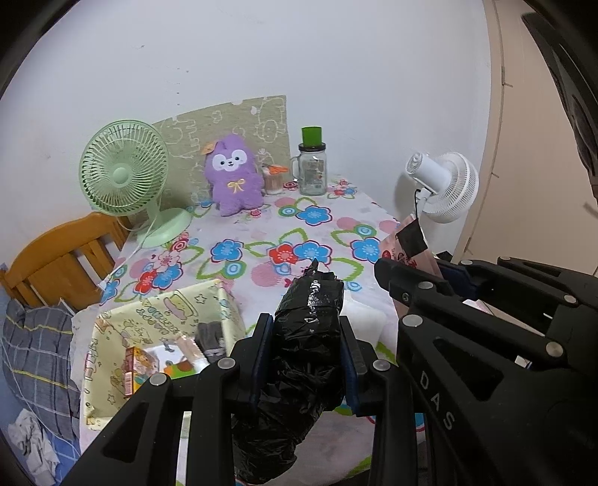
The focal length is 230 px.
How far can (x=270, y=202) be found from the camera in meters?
0.611

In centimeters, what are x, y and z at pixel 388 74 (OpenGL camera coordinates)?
(30.0, 64.3, -55.6)

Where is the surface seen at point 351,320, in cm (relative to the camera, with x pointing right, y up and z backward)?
(6.6, -7.8, -29.2)

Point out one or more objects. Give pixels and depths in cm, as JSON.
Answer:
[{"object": "black plastic roll", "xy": [310, 337], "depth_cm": 9.8}]

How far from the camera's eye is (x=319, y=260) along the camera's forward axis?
1.375 feet

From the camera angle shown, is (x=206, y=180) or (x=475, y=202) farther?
(x=475, y=202)

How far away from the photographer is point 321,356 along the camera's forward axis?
9.5 centimetres

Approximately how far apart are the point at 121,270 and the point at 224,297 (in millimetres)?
409

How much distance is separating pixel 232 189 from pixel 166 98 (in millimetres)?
345

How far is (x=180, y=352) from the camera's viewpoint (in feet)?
0.906

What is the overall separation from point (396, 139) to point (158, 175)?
0.798m

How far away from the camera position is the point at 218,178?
53.7 cm

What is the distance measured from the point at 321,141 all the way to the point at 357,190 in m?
0.182

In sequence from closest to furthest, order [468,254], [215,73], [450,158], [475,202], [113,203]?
[113,203] < [215,73] < [450,158] < [475,202] < [468,254]

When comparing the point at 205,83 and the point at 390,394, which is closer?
the point at 390,394

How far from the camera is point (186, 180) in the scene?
0.604 metres

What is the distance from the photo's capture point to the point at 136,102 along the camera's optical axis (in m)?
0.393

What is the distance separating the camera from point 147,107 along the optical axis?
0.418m
